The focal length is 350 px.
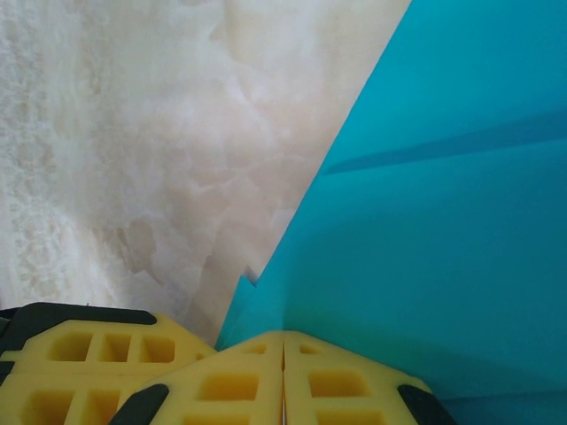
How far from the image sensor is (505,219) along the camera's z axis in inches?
2.15

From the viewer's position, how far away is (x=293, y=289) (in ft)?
0.286

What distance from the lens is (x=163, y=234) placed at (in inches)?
5.39

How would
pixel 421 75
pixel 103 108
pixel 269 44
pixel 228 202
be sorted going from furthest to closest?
pixel 103 108
pixel 228 202
pixel 269 44
pixel 421 75

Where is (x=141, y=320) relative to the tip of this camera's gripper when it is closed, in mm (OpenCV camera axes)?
(-46, -2, 16)

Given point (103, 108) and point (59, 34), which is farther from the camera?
point (59, 34)

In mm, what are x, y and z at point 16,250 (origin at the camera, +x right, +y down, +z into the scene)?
(-288, 36, 371)

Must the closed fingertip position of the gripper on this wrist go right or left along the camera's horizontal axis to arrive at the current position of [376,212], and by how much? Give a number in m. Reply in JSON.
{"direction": "right", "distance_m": 0.018}

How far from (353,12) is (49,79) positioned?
0.706ft

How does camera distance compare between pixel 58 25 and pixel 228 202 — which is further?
pixel 58 25

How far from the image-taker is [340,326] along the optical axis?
0.261ft

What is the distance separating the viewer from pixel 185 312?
0.134 metres

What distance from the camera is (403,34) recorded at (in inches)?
2.42

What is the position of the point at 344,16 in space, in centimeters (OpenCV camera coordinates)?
(1.2, -4.1, 7.1)

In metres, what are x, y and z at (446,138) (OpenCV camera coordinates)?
(0.027, -0.013, 0.058)

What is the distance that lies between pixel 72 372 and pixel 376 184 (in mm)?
87

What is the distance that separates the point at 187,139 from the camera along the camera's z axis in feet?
0.382

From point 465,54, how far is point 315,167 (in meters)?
0.037

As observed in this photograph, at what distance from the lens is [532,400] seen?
0.186 ft

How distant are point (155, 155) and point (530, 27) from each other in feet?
0.388

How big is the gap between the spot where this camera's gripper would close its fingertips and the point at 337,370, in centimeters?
2.6

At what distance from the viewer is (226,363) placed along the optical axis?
2.81 inches

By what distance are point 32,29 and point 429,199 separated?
0.881ft

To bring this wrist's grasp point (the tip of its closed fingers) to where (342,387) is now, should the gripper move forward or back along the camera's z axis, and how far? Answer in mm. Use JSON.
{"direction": "back", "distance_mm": 22}

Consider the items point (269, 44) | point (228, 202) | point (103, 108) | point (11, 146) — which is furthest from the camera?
point (11, 146)

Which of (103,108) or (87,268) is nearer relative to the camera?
(103,108)

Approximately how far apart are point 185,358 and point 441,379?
0.066 metres
